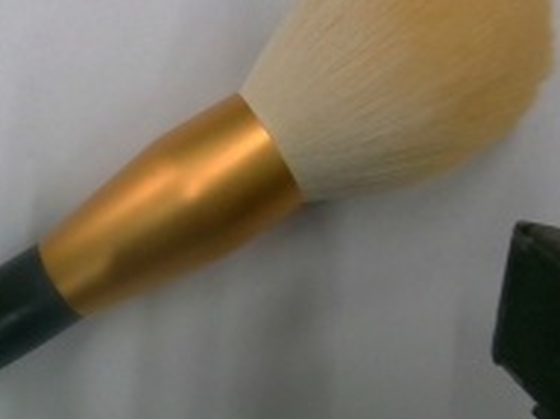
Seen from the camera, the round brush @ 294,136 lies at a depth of 10.2 cm.
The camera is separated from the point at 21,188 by 12.3 cm.
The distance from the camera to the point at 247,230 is 11.0 cm.
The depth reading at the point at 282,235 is 13.2 cm.
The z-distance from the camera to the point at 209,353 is 12.8 cm.
